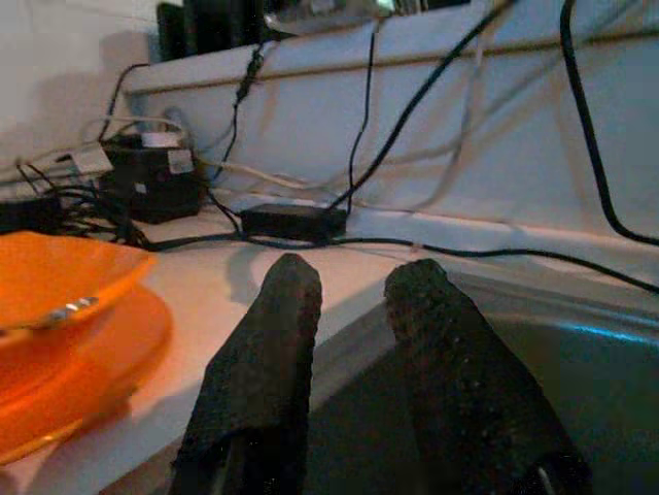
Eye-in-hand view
<question>Are the camera and pixel (x=261, y=298) separated by more than 10 centimeters? True or false?</question>
<answer>False</answer>
<question>For this photo, is pixel (x=4, y=151) or pixel (x=164, y=441) closer to the camera?</question>
<answer>Pixel (x=164, y=441)</answer>
<question>Using depth, how far is pixel (x=164, y=441) from pixel (x=469, y=85)?</question>
<answer>35.7 centimeters</answer>
<question>Say the depth of pixel (x=469, y=85).</question>
<answer>36.8 centimeters</answer>
<question>which is nearer, pixel (x=232, y=170) or pixel (x=474, y=383)</question>
<answer>Pixel (x=474, y=383)</answer>
<question>Can you measure pixel (x=4, y=151) to pixel (x=39, y=401)?</question>
<answer>56.3 centimeters</answer>
